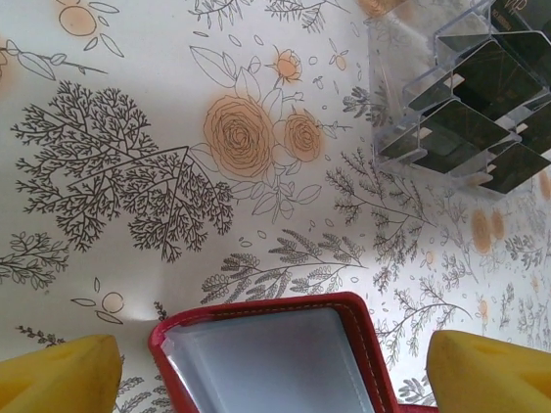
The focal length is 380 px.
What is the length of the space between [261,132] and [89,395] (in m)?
0.137

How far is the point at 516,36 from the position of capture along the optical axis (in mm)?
205

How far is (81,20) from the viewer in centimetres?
13.8

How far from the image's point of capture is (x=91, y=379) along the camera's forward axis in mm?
79

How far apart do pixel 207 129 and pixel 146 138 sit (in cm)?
2.9

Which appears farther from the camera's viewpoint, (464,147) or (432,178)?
(432,178)

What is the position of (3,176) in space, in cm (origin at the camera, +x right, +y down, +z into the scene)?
(-8.5, -0.9, 11.6)

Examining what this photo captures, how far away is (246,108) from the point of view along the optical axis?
18.3 cm

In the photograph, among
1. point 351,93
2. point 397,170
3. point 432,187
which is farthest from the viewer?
point 432,187

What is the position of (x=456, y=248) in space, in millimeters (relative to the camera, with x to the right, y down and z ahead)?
(144, 33, 304)

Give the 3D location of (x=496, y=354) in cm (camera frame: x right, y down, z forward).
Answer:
(4.4, 3.0, 7.6)

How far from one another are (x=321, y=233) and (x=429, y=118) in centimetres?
9.4

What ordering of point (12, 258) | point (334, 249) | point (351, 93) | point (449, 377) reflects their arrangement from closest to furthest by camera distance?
1. point (449, 377)
2. point (12, 258)
3. point (334, 249)
4. point (351, 93)

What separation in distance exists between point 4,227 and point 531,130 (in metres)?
0.338

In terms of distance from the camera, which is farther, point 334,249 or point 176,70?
point 334,249

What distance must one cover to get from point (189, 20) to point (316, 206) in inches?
4.28

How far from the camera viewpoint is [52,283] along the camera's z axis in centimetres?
12.0

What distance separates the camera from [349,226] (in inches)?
8.71

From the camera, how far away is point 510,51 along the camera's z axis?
0.215m

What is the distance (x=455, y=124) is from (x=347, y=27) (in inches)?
3.62

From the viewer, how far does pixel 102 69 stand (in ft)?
0.460

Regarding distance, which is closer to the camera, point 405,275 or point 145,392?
point 145,392

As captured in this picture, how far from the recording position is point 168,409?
13.9 cm
